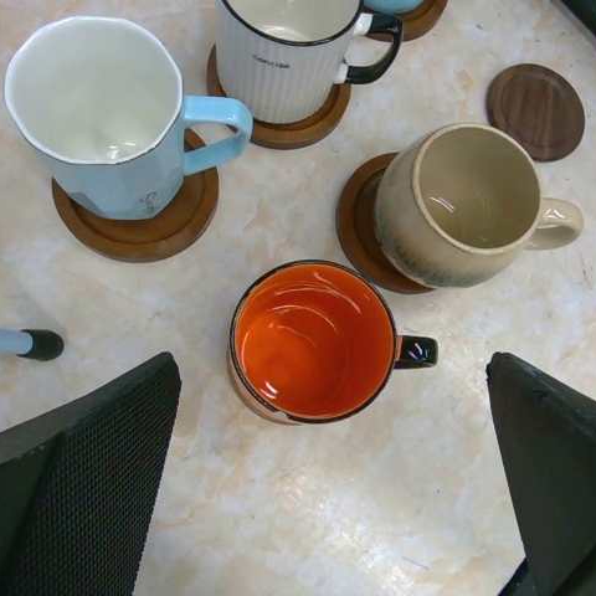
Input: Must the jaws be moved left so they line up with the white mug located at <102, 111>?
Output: yes
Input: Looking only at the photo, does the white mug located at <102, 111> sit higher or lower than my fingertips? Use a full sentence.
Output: The white mug located at <102, 111> is higher in the photo.
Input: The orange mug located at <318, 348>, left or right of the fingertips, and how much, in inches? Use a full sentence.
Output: The left-right offset of the orange mug located at <318, 348> with respect to the end effector is 0.4 in to the left.
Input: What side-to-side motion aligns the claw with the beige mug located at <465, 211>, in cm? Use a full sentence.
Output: To be in line with the beige mug located at <465, 211>, the fingertips should slide 9.2 cm to the right.
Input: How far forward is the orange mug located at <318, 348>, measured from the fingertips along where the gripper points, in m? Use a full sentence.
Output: The approach-axis offset between the TCP and the orange mug located at <318, 348> is 0.126 m.
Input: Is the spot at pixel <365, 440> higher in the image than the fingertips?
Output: No.
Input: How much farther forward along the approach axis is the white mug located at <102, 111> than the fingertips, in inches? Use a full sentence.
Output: Moving straight along its axis, the tool tip reaches the level of the white mug located at <102, 111> after 8.6 in.
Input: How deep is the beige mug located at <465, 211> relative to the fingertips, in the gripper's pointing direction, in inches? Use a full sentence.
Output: Measured along the approach axis, the fingertips are short of the beige mug located at <465, 211> by 8.2 in.
